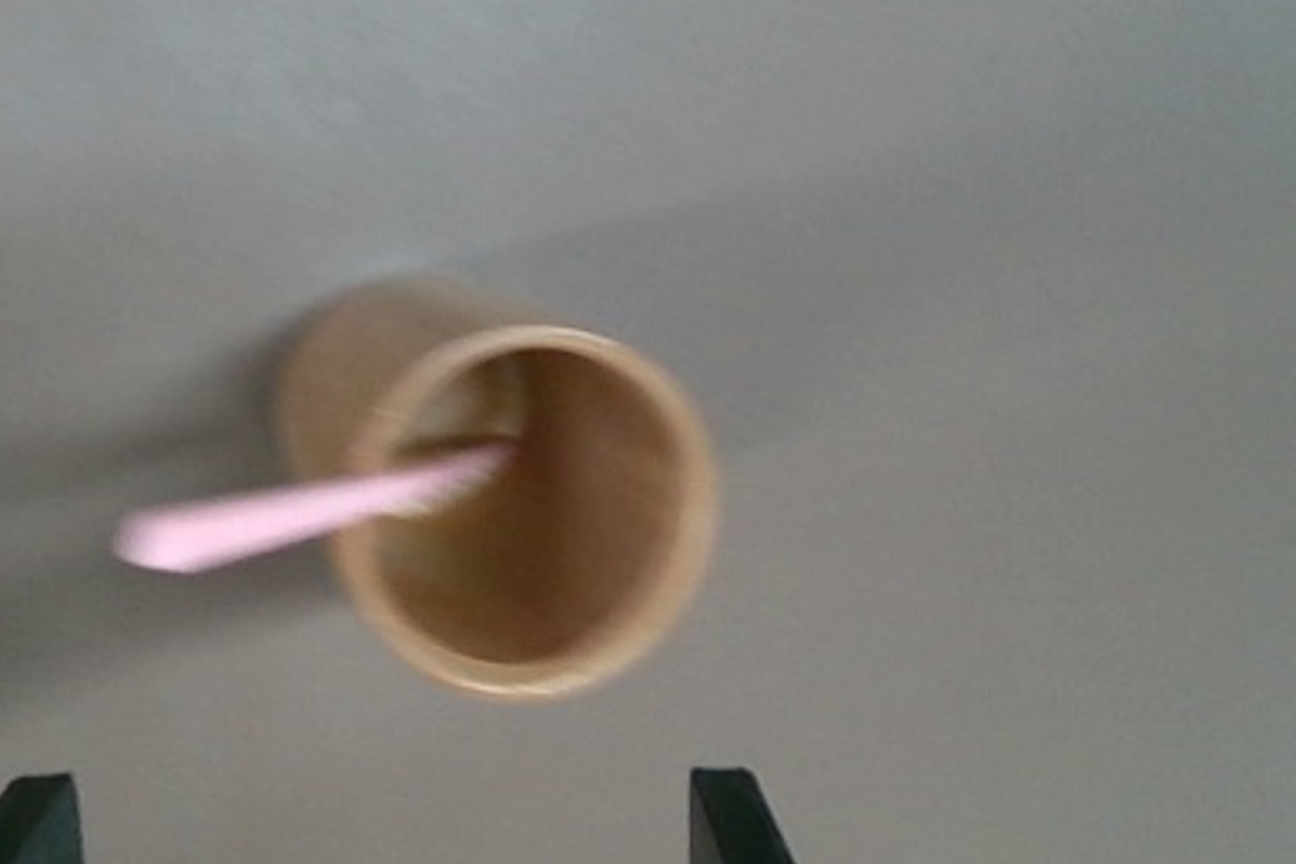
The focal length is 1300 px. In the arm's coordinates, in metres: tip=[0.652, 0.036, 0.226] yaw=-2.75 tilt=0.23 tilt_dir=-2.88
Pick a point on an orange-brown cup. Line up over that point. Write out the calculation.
Orange-brown cup: at (524, 591)
Spot straight below the gripper: (254, 441)
Offset right in the image: about 0.062 m
Offset up in the image: about -0.028 m
Image right, in the arm's axes = (cos(yaw), sin(yaw)) = (cos(-2.75), sin(-2.75)) = (-0.924, -0.382)
Image up, in the arm's axes = (-sin(yaw), cos(yaw)) = (0.382, -0.924)
Move = offset right * image right + offset up * image up = 0.062 * (-0.924, -0.382) + (-0.028) * (0.382, -0.924) = (-0.068, 0.002) m
New position = tip + move = (0.652, 0.036) + (-0.068, 0.002) = (0.584, 0.038) m
Distance to move = sqrt((-0.068)^2 + 0.002^2) = 0.068 m
Lined up to begin with (within 0.02 m)? 0.068 >= 0.02, so no
